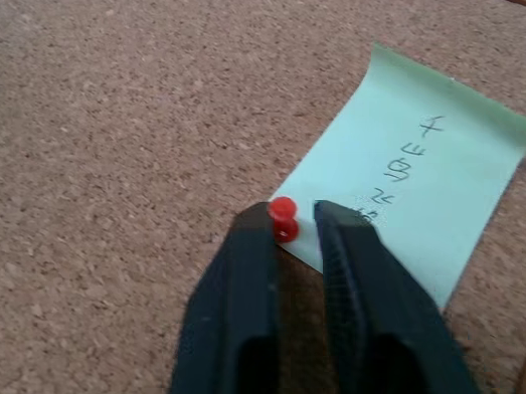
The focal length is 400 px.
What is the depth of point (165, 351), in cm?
9.0
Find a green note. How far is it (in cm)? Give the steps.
Pixel: (416, 206)
Endpoints: (319, 138), (484, 228)
Size in the image = √((484 - 319)² + (228 - 138)²) = 188 px
Actual size ≈ 5.2 cm
Depth = focal length · actual size / size in the image = 400 · 5.2 / 188 = 11.1 cm
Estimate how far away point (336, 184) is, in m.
0.114
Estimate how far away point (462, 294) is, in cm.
9.5
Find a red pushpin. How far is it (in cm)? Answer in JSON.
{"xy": [283, 218], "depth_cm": 9.4}
